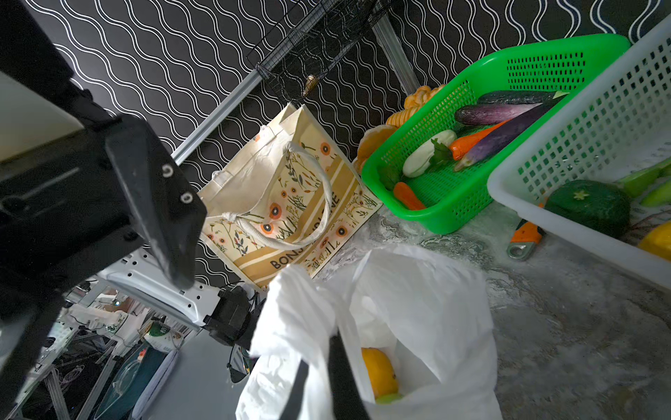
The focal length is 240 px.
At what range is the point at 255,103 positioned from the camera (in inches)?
25.98

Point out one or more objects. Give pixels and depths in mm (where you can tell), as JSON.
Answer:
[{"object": "cream tote", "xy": [290, 182], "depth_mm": 456}, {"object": "yellow fruit", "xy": [377, 366]}]

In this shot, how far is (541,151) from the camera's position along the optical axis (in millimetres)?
288

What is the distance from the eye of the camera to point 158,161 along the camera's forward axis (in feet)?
0.404

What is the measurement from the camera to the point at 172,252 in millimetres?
105

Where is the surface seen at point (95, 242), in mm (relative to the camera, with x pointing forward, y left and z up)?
(140, 136, -22)

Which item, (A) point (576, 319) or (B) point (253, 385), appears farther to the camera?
(A) point (576, 319)

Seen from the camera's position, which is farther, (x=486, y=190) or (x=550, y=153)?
(x=486, y=190)

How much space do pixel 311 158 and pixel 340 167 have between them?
116 millimetres

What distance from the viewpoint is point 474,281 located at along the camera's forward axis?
0.123 m

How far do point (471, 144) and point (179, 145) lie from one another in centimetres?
68.6

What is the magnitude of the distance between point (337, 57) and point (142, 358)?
3.196ft

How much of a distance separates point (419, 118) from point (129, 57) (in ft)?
2.218

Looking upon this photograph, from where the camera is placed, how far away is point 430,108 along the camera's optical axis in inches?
20.78

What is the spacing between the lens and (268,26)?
61.3 centimetres

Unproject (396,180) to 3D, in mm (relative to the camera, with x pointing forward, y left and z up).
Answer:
(538, -167, 49)

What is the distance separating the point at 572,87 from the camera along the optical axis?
15.27 inches

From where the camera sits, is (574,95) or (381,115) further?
(381,115)
